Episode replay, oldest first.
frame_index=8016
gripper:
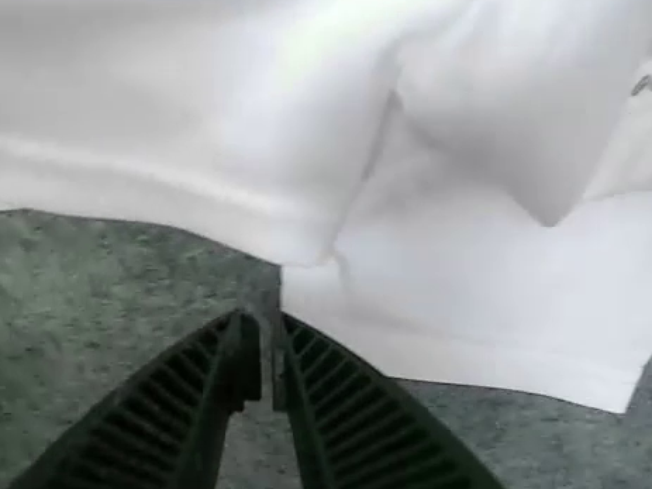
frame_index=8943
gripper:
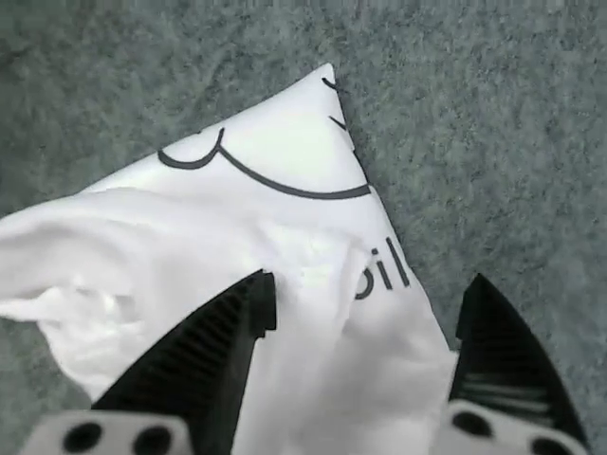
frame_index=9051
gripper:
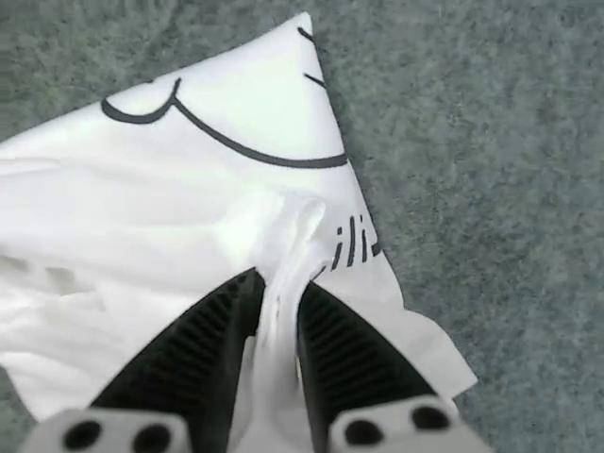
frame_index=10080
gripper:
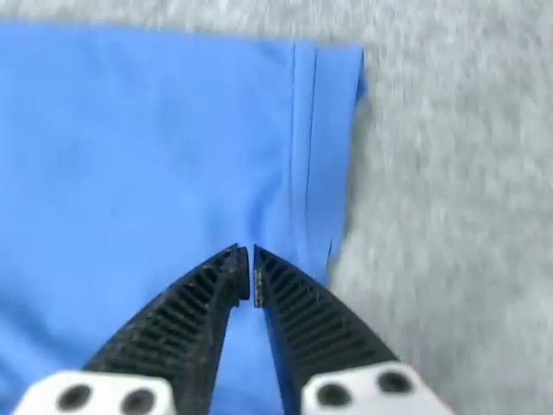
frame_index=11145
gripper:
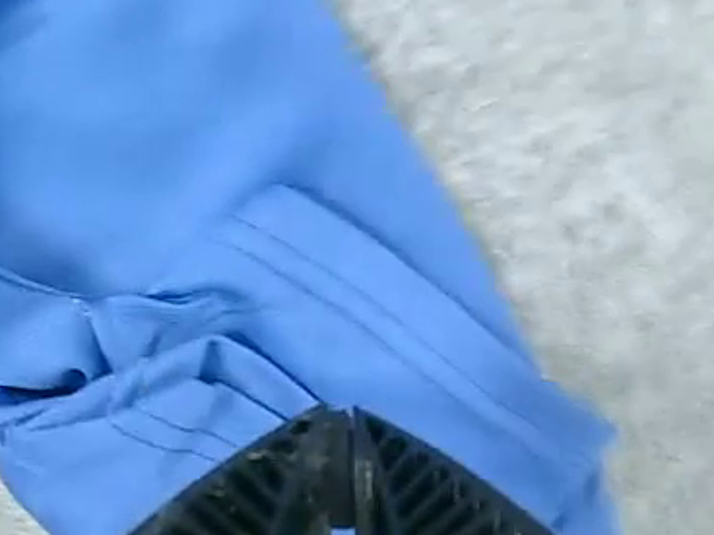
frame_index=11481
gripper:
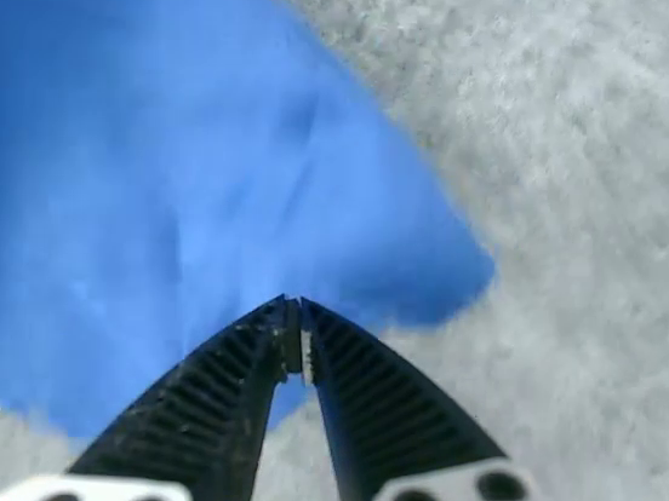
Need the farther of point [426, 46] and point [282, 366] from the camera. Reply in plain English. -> Comparing how far point [426, 46] and point [282, 366] are from the camera, the farther is point [426, 46].
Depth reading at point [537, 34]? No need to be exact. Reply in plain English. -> Point [537, 34] has a depth from the camera of 0.14 m.
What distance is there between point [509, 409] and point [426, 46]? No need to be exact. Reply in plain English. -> A string stretched from point [509, 409] to point [426, 46] would measure 0.13 m.
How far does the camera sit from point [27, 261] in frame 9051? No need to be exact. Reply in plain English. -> The depth at point [27, 261] in frame 9051 is 0.13 m.
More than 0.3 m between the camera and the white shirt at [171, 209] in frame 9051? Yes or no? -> No
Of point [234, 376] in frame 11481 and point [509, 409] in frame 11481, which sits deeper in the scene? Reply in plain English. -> Depth comparison of point [234, 376] in frame 11481 and point [509, 409] in frame 11481: the farther is point [509, 409] in frame 11481.
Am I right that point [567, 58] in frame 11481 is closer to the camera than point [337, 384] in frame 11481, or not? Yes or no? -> No
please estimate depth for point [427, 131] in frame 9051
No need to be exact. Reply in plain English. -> The camera sees point [427, 131] in frame 9051 at a depth of 0.16 m.
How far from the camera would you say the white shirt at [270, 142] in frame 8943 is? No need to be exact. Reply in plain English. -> From where the picture was taken, the white shirt at [270, 142] in frame 8943 is about 0.15 m away.
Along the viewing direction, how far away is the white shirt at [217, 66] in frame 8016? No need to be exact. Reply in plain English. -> The white shirt at [217, 66] in frame 8016 has a depth from the camera of 0.13 m.
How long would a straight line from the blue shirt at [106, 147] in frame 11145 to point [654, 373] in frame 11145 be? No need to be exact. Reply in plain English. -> Between the blue shirt at [106, 147] in frame 11145 and point [654, 373] in frame 11145, the distance is 0.15 m.
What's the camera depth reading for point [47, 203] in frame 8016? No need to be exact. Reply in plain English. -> The photo places point [47, 203] in frame 8016 at a depth of 0.15 m.
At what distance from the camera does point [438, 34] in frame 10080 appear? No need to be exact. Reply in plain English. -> The depth at point [438, 34] in frame 10080 is 0.16 m.
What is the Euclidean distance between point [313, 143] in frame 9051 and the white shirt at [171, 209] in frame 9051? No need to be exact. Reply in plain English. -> Between point [313, 143] in frame 9051 and the white shirt at [171, 209] in frame 9051, the distance is 0.05 m.
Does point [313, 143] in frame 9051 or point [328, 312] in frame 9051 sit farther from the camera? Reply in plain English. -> Between point [313, 143] in frame 9051 and point [328, 312] in frame 9051, the one lying at greater depth is point [313, 143] in frame 9051.
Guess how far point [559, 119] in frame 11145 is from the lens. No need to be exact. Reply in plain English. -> The photo places point [559, 119] in frame 11145 at a depth of 0.21 m.
